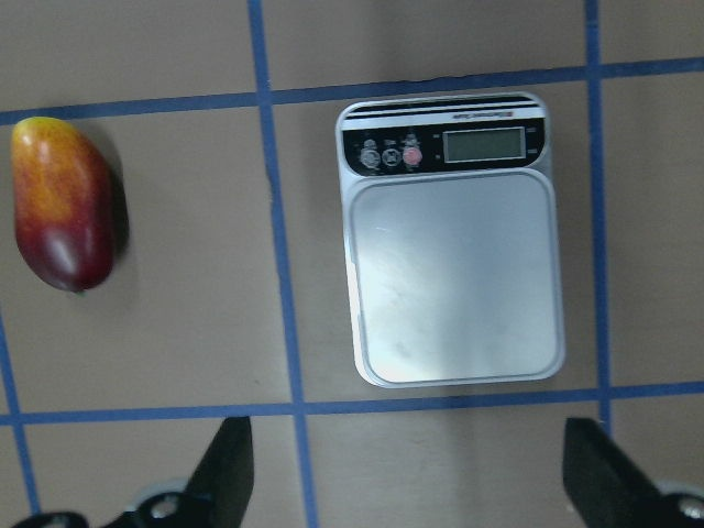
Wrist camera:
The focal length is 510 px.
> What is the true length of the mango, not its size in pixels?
Probably 117 mm.
